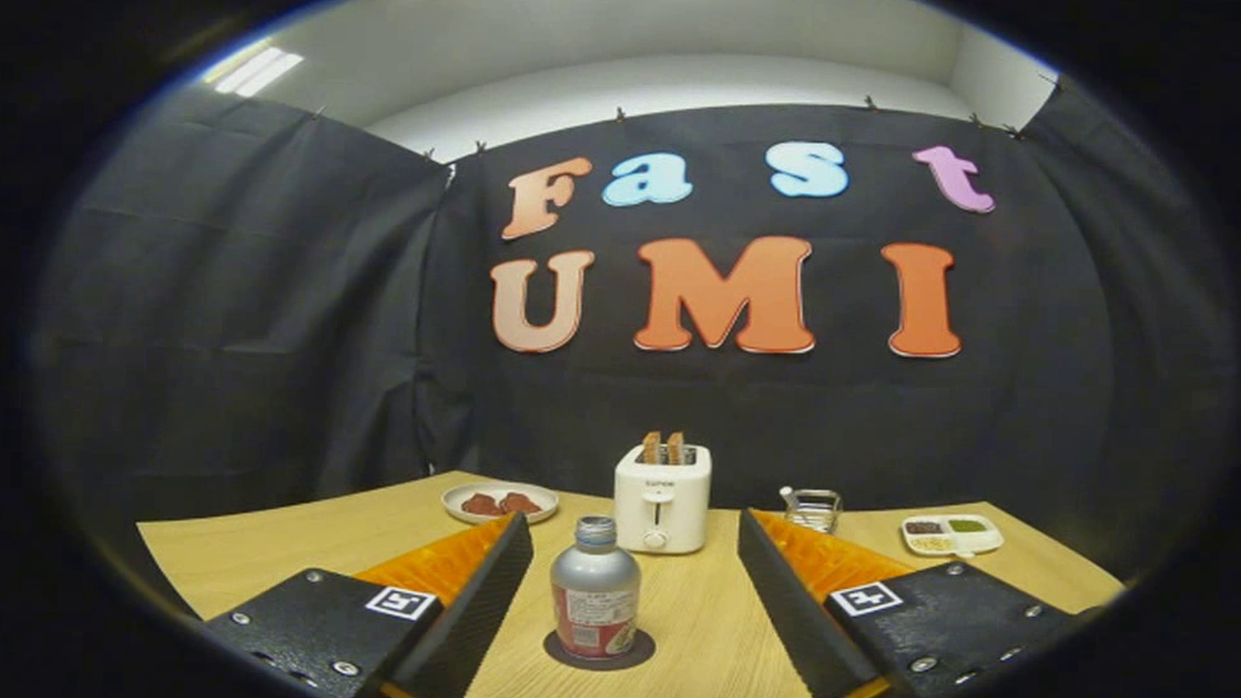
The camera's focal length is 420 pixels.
Tell me how far into the scene the silver bottle sits, measured from the camera.

~26.9 centimetres.

What distance separates the white toaster from the camera?

~50.5 centimetres.

What distance separates the plate seen at (494, 488) from the camera?

~81.4 centimetres.

Please work out how wide the white toaster is.

~12.3 centimetres.

In this picture, how far from the camera is the dark round coaster?

~29.9 centimetres.

